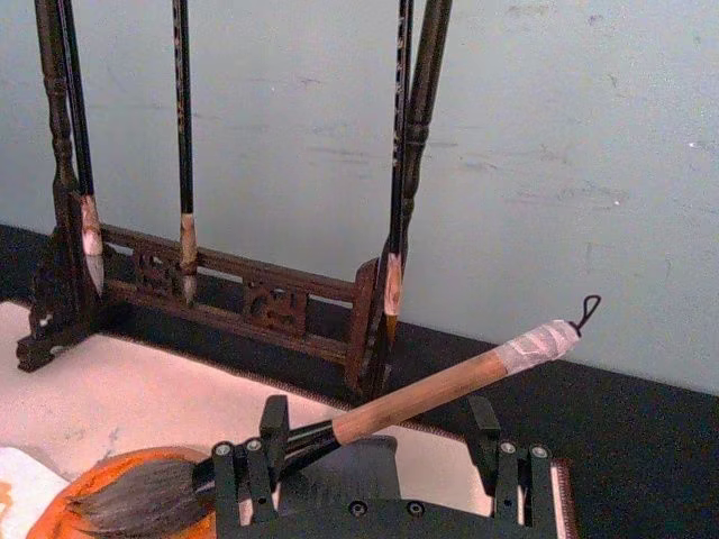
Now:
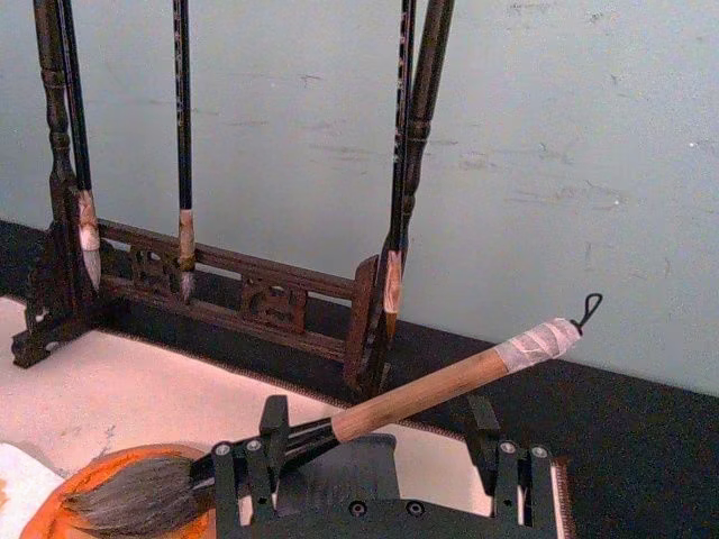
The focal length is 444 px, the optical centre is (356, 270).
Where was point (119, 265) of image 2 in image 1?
[122, 270]
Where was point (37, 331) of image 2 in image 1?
[41, 336]
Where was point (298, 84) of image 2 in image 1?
[298, 88]
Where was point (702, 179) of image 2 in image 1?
[701, 179]
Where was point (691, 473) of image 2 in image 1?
[693, 473]
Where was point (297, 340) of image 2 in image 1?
[298, 343]
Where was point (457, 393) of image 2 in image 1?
[458, 394]
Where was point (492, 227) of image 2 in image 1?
[492, 228]
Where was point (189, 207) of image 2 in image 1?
[190, 211]
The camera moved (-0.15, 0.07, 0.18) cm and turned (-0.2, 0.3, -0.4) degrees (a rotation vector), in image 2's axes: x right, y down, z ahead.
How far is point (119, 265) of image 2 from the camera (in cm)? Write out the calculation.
Match in image 1: (122, 270)
Lens distortion: small
With the camera's turn undone = (122, 270) rotated by (0.2, -0.3, 0.4) degrees = (119, 267)
Shift in y = 267 − 265 = 2 px, too small to triangulate
Depth ≈ 33.7 cm
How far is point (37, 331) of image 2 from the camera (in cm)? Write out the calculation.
Match in image 1: (41, 336)
Lens distortion: small
With the camera's turn undone = (41, 336) rotated by (0.2, -0.3, 0.4) degrees = (37, 332)
Shift in y = 332 − 331 = 1 px, too small to triangulate
Depth ≈ 32.9 cm
